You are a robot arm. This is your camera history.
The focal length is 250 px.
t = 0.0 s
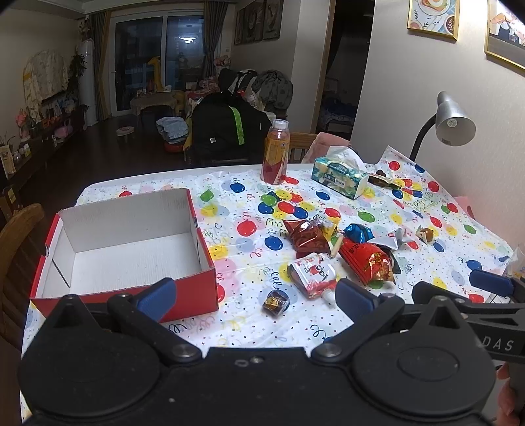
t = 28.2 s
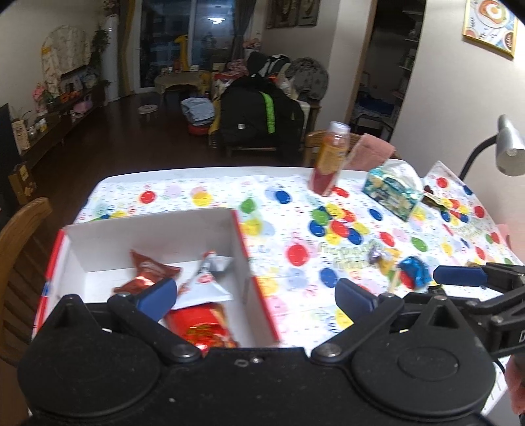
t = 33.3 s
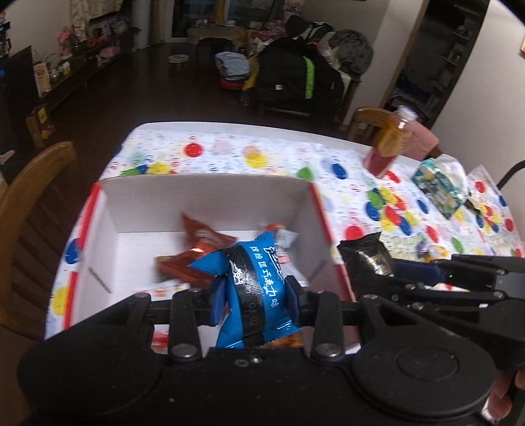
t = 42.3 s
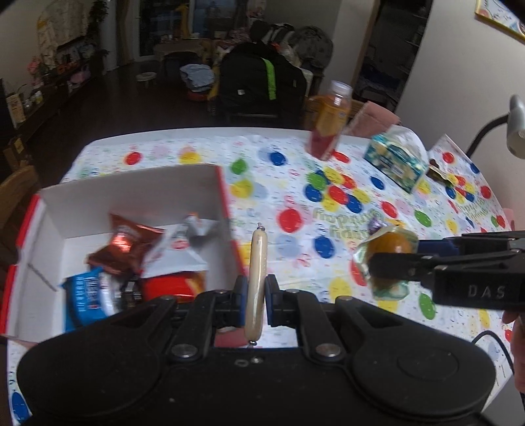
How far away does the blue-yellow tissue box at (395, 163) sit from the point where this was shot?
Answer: 0.51 m
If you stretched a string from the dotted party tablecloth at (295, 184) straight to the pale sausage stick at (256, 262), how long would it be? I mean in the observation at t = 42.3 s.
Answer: 0.34 m
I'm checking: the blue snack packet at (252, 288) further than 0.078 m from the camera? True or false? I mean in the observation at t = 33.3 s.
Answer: true
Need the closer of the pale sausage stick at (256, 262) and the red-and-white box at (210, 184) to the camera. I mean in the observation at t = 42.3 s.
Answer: the pale sausage stick
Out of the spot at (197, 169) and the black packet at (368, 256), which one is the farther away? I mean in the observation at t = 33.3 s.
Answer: the spot at (197, 169)
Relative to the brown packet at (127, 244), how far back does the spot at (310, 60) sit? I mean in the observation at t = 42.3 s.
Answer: 1.39 m
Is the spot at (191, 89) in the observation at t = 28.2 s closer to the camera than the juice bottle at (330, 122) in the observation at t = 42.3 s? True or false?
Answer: false
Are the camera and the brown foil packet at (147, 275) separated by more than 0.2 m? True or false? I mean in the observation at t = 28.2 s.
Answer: true
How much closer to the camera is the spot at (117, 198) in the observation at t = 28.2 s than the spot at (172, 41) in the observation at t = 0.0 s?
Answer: 2.97 m
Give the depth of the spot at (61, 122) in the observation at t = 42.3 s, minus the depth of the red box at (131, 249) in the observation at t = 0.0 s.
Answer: 1.42 m
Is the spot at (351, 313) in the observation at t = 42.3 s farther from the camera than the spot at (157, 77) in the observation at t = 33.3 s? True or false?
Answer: false
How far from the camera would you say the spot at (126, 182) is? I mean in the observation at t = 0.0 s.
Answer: 0.65 m
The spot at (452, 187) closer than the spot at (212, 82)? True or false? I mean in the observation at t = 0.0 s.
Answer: true
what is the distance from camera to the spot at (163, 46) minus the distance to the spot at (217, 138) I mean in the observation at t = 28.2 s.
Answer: 1.35 m
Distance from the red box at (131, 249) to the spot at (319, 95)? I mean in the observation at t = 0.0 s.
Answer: 2.28 m
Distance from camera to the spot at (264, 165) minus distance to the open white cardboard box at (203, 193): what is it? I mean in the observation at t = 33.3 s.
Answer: 0.17 m
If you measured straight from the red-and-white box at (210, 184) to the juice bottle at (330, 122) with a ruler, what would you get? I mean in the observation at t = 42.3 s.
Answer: 0.30 m
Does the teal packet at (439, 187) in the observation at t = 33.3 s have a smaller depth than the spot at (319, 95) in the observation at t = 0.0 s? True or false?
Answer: true
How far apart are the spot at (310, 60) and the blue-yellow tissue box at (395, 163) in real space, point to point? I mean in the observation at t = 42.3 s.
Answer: 1.67 m
